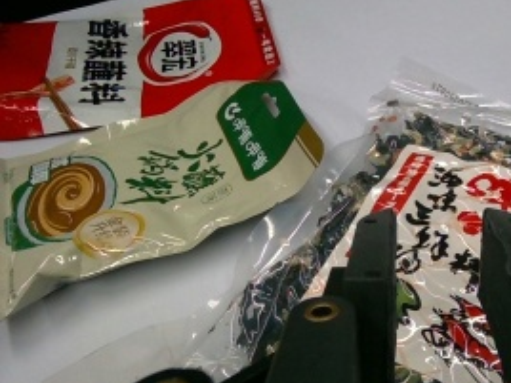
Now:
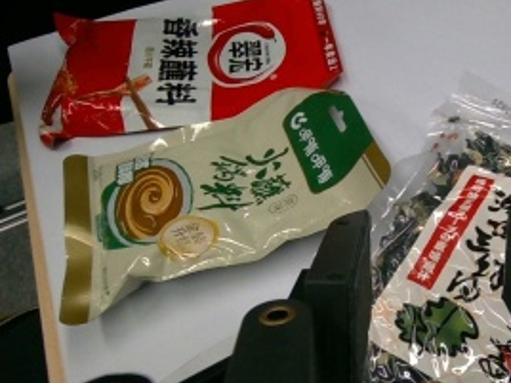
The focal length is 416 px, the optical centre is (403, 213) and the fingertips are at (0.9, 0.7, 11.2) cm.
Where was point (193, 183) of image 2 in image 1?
[117, 178]
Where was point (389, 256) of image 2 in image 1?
[327, 235]
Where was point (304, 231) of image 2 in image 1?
[237, 218]
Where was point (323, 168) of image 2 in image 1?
[258, 155]
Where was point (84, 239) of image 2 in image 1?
out of view
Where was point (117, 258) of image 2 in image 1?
[26, 258]
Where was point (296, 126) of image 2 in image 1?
[230, 117]
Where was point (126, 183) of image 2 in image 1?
[41, 183]
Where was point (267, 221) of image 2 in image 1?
[200, 212]
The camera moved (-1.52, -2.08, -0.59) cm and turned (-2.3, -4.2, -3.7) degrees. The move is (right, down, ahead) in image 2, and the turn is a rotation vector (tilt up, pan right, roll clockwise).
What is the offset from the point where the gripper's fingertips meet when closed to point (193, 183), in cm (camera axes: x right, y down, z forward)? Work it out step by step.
In image 1: (117, 178)
Lens distortion: small
Corrected for the turn = (117, 178) rotated by (2.3, 4.2, 3.7) degrees = (162, 146)
Parallax in y = 146 − 183 = -37 px
Pixels from centre = 146 − 213 = -67 px
Depth = (focal length × move down − pixels from centre × move ahead) ÷ parallax = (416 × (-2.08) − (-67) × (-0.59)) ÷ (-37) = (-865.28 − 39.53) ÷ (-37) = -904.81 ÷ (-37) = 24.5 cm
Right of the camera = (x − centre x) × depth ÷ focal length = (193 − 403) × 24.5 ÷ 416 = -12.4 cm
Down from the camera = (y − centre y) × depth ÷ focal length = (183 − 213) × 24.5 ÷ 416 = -1.8 cm
Offset = (right, down, depth) − fingertips = (-12.4, -1.8, 24.5) − (0.9, 0.7, 11.2) = (-13.3, -2.5, 13.3) cm
Between the fingers? no
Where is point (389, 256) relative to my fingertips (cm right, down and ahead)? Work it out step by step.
In image 1: (327, 235)
Lens distortion: small
Corrected for the turn = (327, 235) rotated by (2.3, 4.2, 3.7) degrees = (357, 214)
Parallax in y = 214 − 256 = -42 px
Pixels from centre = 214 − 213 = 1 px
Depth = (focal length × move down − pixels from centre × move ahead) ÷ parallax = (416 × (-2.08) − 1 × (-0.59)) ÷ (-42) = (-865.28 − (-0.59)) ÷ (-42) = -864.69 ÷ (-42) = 20.6 cm
Right of the camera = (x − centre x) × depth ÷ focal length = (389 − 403) × 20.6 ÷ 416 = -0.7 cm
Down from the camera = (y − centre y) × depth ÷ focal length = (256 − 213) × 20.6 ÷ 416 = 2.1 cm
Offset = (right, down, depth) − fingertips = (-0.7, 2.1, 20.6) − (0.9, 0.7, 11.2) = (-1.6, 1.4, 9.4) cm
Between the fingers? no
